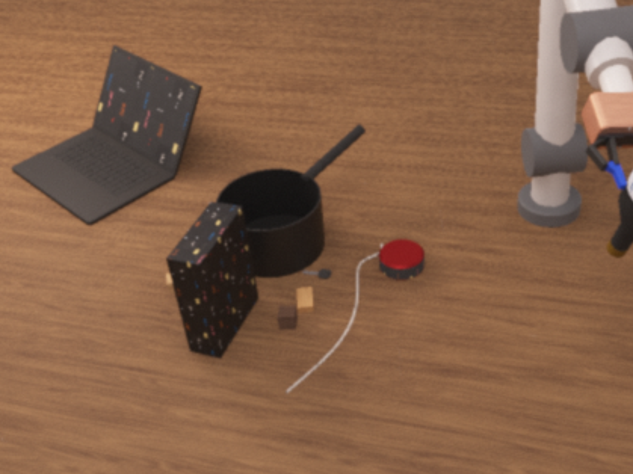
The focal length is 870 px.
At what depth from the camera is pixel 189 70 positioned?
2336 millimetres

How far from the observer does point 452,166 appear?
6.119 ft

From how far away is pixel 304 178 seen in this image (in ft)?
5.55

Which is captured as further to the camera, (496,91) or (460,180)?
(496,91)

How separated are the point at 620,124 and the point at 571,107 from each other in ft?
1.24

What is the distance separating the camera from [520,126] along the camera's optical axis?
1.97m

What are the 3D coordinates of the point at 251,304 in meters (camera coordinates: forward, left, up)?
(1.562, 0.116, -0.120)

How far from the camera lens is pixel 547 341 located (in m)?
1.44

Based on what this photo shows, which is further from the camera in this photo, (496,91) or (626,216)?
(496,91)

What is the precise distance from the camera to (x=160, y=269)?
66.25 inches

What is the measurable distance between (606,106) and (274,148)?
36.81 inches

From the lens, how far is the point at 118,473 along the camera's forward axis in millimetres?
1313

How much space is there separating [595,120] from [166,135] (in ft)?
3.38

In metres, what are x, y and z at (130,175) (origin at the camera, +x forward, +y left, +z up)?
(1.929, 0.411, 0.135)

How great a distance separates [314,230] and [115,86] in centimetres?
73.0

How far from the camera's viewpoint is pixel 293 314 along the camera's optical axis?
1504 mm

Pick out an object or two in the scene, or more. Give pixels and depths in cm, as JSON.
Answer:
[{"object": "box", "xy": [213, 278], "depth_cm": 140.4}, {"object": "can", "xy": [402, 260], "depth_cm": 158.2}, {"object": "laptop", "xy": [120, 142], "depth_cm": 204.5}]
